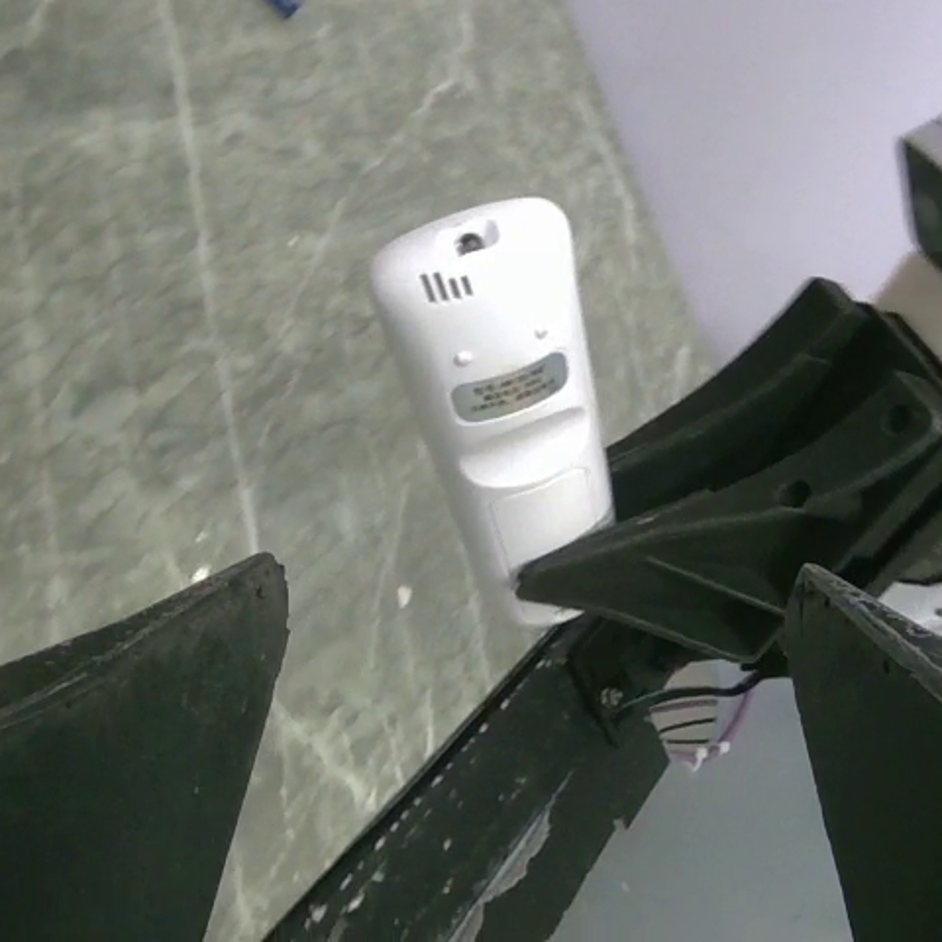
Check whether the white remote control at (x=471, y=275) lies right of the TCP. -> no
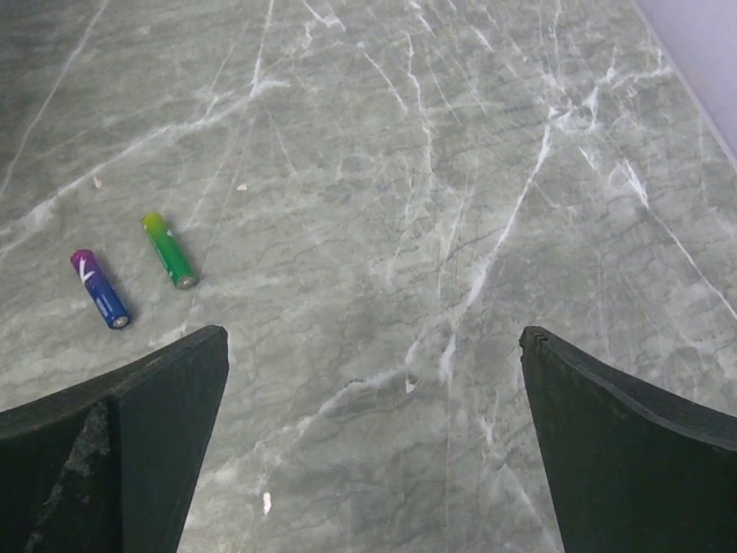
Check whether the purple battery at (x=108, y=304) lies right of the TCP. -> no
